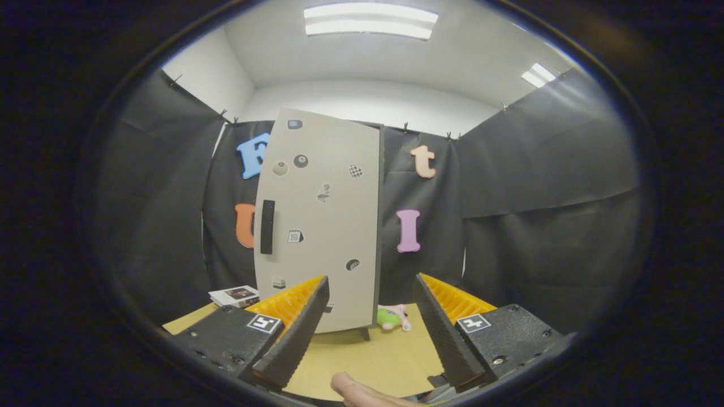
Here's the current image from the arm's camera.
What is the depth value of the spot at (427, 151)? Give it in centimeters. Maybe 119.0 cm.
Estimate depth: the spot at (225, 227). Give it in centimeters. Around 86.6 cm.
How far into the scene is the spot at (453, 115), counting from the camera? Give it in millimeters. Approximately 1319 mm.
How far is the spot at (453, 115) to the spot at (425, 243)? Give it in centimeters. My estimate is 130.7 cm.
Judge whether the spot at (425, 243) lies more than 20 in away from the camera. yes
